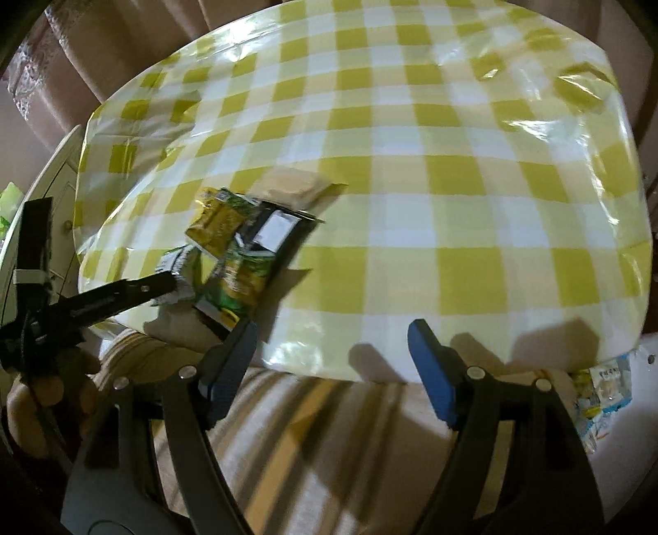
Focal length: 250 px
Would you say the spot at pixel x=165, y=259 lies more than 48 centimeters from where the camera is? no
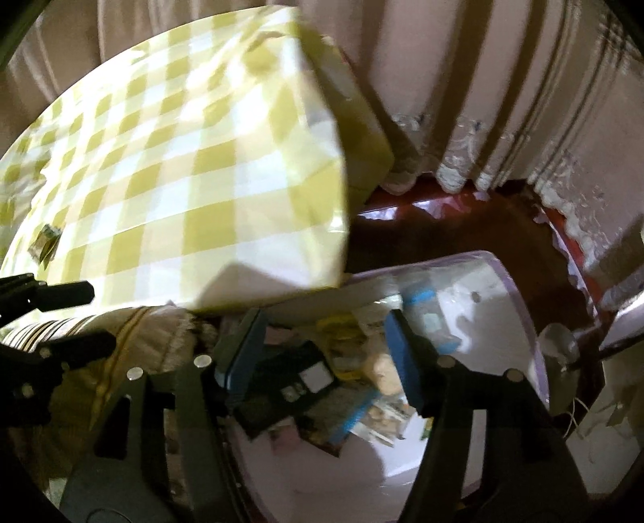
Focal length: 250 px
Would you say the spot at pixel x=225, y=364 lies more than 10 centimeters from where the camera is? no
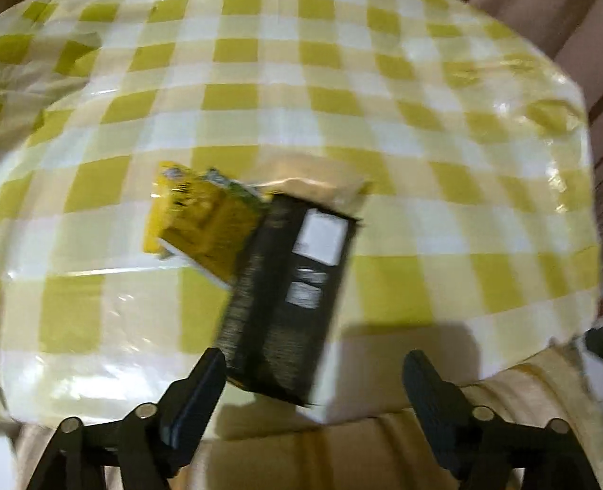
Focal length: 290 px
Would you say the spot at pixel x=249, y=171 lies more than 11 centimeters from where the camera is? yes
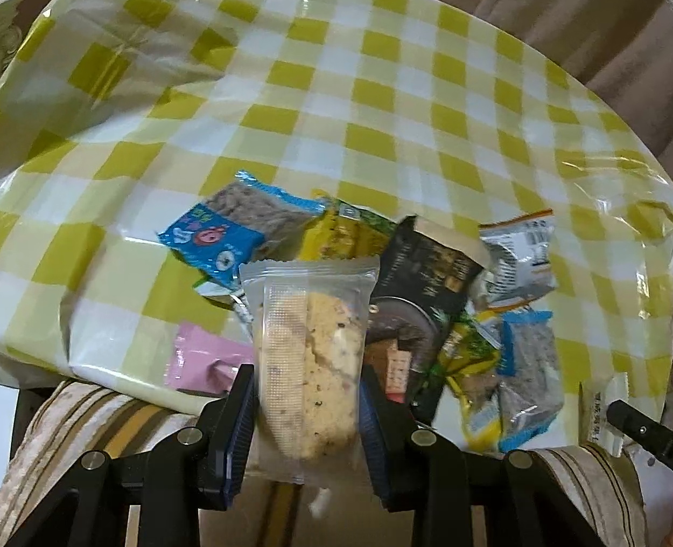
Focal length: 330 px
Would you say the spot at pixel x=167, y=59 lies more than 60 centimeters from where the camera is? no
